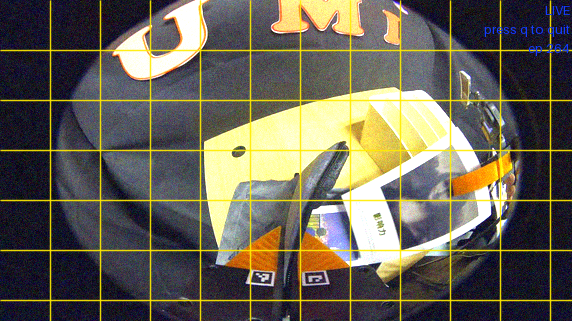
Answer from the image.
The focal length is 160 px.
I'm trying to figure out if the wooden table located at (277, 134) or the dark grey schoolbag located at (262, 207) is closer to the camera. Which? the dark grey schoolbag
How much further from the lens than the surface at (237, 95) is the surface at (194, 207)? 156 mm
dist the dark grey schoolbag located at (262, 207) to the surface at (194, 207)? 468 mm
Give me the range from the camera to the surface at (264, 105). 552 mm
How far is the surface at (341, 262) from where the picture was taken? 75 mm
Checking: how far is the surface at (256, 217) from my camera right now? 354 mm
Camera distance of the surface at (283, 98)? 559 mm
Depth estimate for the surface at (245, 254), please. 87 mm
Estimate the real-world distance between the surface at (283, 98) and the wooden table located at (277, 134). 173 mm
